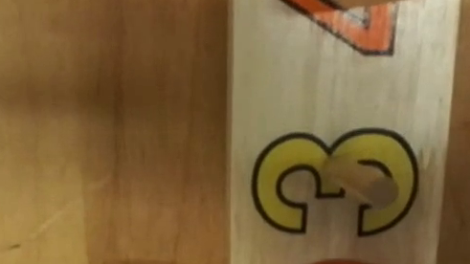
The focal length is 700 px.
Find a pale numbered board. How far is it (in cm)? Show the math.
Pixel: (339, 73)
Endpoints: (230, 161), (443, 167)
Size in pixels = sqrt((443 - 230)^2 + (167 - 161)^2) = 213 px
Physical size ≈ 5.3 cm
Distance from the camera = focal length * physical size / size in pixels = 700 * 5.3 / 213 = 17.4 cm
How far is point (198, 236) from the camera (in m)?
0.185
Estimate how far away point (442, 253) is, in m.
0.192
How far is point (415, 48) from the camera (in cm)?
16.6
